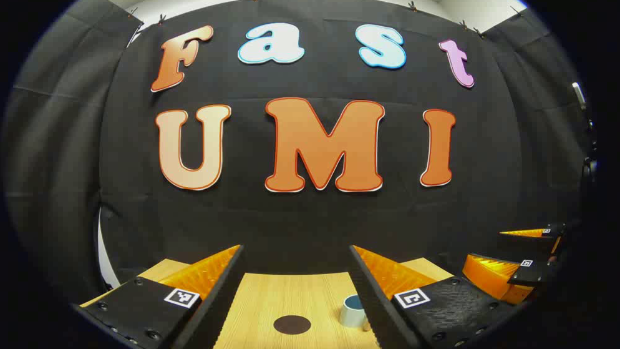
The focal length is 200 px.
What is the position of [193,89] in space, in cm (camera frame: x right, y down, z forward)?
(-45.0, -36.7, 60.8)

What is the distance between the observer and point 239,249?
14.3 cm

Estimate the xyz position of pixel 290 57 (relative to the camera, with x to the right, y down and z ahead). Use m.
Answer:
(-0.066, -0.483, 0.612)

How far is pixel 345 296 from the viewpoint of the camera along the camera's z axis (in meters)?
0.525

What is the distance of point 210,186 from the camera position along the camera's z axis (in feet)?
2.008

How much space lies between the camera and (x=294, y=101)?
0.585 meters

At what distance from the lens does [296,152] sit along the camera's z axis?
592mm

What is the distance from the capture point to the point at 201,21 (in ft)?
1.958

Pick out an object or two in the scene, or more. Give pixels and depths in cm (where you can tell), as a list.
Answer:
- dark round coaster (292, 324)
- pale cup (352, 308)
- wooden desktop (260, 306): 46.8 cm

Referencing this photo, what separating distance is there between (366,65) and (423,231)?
2.429 ft

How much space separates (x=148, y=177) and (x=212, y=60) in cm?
61.2

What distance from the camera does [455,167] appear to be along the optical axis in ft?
2.023

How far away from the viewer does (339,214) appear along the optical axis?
62.5cm

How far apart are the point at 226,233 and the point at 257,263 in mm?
170

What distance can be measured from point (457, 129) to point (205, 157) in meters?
0.943
